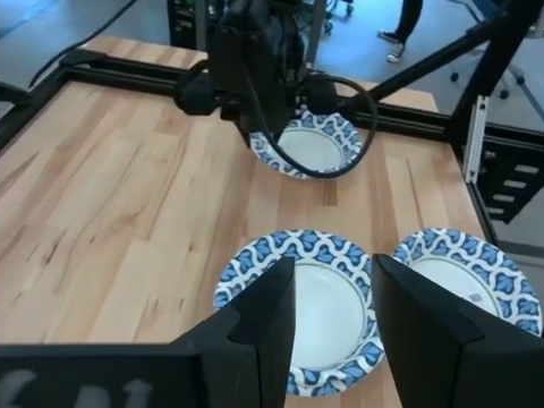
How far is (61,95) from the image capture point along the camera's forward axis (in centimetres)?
65.4

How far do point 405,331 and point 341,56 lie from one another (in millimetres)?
3051

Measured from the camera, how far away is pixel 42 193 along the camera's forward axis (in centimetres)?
50.6

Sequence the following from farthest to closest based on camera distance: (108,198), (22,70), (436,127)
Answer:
(22,70) → (436,127) → (108,198)

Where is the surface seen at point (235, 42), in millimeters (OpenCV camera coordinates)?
(-31, -138, 317)

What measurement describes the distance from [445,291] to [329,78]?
0.422m

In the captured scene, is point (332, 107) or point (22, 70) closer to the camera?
point (332, 107)

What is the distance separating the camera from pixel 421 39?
3276 millimetres

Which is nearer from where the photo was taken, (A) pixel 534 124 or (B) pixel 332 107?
(B) pixel 332 107

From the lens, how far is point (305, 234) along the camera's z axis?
1.442 feet

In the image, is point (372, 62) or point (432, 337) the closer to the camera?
point (432, 337)

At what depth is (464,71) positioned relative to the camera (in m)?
2.743

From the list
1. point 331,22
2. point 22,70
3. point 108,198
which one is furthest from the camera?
point 331,22

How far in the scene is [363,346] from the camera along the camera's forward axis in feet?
1.165

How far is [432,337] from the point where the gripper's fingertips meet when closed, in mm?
45

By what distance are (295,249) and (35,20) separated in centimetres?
300.3

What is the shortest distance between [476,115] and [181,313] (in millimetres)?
577

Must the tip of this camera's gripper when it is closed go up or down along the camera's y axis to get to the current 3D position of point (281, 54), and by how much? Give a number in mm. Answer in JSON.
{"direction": "up", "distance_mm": 168}

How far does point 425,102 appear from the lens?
30.98 inches

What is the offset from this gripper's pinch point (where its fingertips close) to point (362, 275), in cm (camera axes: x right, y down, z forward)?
(8.7, 6.3, 31.2)

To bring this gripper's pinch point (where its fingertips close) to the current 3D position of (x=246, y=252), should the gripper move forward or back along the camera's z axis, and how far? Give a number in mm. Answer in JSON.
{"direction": "forward", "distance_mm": 307}

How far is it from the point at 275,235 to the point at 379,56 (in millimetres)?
2909

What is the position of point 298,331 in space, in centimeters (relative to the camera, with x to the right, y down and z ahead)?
(2.9, 13.5, 38.7)

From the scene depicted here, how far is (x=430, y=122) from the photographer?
711 mm

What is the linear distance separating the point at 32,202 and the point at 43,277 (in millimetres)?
123

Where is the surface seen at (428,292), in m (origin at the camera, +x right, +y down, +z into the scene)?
(0.034, 0.019, 0.076)

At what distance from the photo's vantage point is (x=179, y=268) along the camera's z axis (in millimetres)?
449
